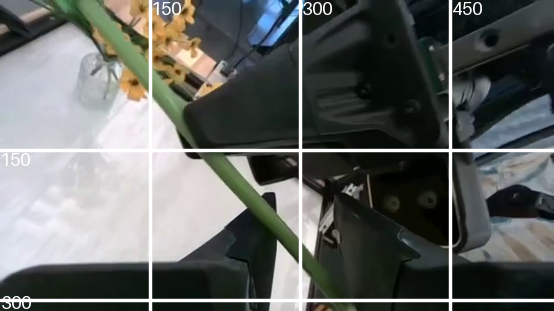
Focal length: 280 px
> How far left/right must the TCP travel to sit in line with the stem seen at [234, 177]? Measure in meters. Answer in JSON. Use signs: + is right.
{"right_m": -0.024}
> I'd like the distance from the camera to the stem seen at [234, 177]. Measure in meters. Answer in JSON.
{"value_m": 0.085}
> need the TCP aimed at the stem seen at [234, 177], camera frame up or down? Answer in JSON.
{"value": "up"}
